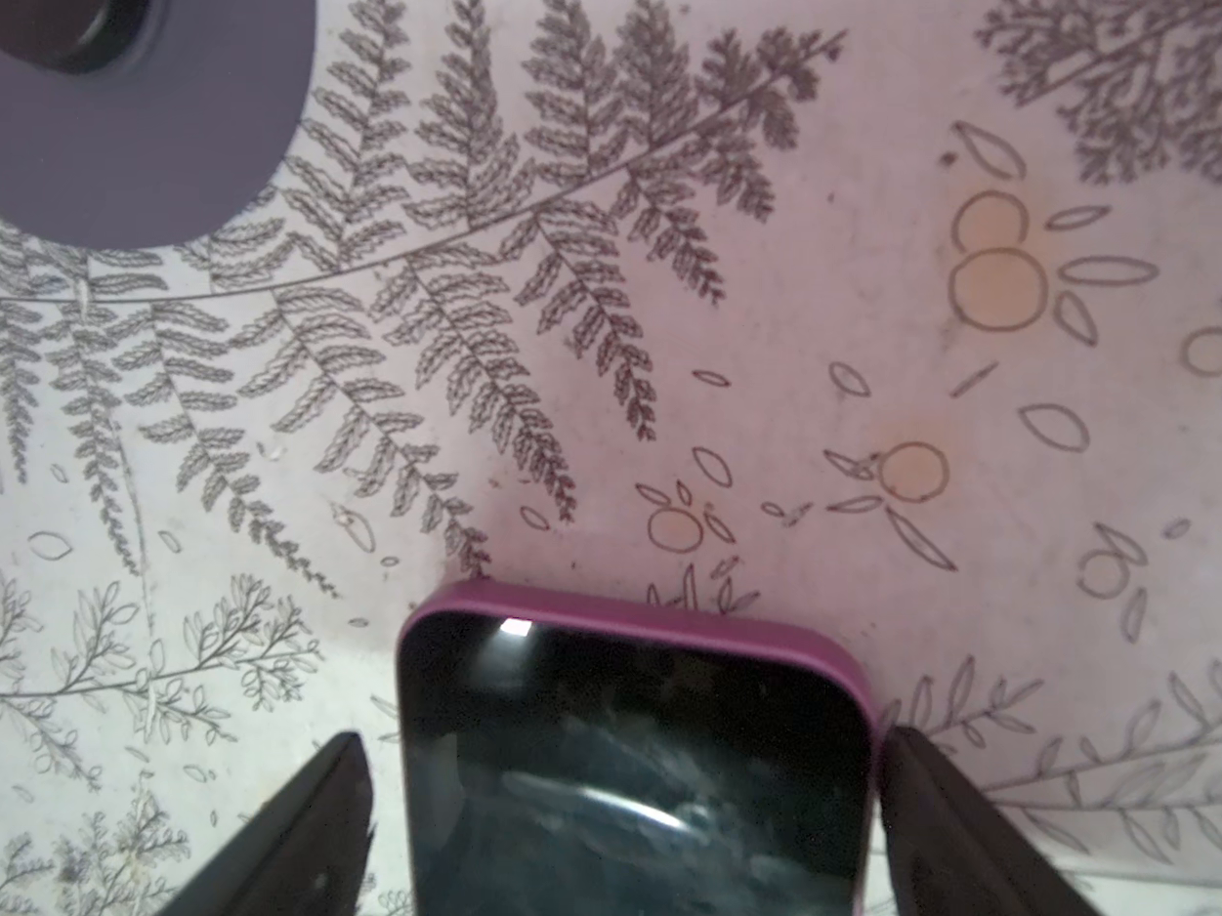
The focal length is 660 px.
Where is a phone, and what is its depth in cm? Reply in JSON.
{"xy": [640, 751], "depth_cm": 9.4}
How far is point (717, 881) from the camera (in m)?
0.096
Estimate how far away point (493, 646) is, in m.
0.097
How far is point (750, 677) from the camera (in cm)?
8.8
